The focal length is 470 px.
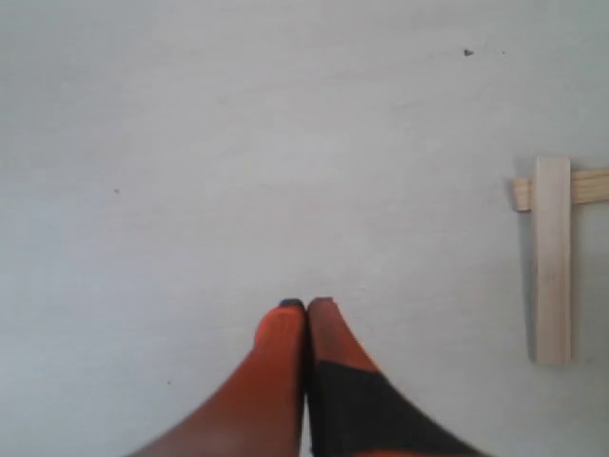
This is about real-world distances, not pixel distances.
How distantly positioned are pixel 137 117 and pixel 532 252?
23.3cm

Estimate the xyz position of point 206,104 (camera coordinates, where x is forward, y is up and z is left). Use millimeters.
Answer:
(274, 60, 56)

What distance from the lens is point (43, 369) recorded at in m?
0.249

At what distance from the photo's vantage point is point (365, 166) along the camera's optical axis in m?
0.266

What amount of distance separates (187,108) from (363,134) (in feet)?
0.340

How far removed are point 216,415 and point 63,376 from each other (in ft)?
0.725

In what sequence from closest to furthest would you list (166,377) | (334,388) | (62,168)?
(334,388) → (166,377) → (62,168)

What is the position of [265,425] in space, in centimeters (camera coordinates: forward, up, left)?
(6.6, -3.0, 0.5)

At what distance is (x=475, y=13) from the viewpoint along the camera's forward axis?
281 millimetres

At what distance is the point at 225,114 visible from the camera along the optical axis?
273 millimetres

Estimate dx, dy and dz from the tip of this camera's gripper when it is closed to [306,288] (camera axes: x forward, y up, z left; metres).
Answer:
(0.135, -0.013, 0.000)

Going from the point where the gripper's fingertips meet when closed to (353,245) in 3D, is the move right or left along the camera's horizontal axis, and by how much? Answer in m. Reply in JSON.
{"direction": "right", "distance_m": 0.026}

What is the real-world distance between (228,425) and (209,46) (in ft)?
0.831

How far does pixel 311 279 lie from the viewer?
0.837ft

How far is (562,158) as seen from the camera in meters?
0.253

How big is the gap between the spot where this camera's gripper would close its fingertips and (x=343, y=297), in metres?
0.136

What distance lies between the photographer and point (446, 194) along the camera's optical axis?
26.2cm

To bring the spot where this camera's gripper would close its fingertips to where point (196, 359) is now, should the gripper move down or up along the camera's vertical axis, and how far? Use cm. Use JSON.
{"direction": "down", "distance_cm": 4.9}

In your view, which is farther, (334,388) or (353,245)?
(353,245)

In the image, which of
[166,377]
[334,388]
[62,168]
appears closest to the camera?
[334,388]

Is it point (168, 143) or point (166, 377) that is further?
point (168, 143)

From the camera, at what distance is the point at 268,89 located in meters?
0.275

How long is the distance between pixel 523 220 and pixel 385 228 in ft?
0.246

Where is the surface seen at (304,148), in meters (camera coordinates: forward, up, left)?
(0.268, 0.034, 0.000)

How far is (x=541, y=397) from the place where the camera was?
243 millimetres

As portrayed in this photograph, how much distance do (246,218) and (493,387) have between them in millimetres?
157
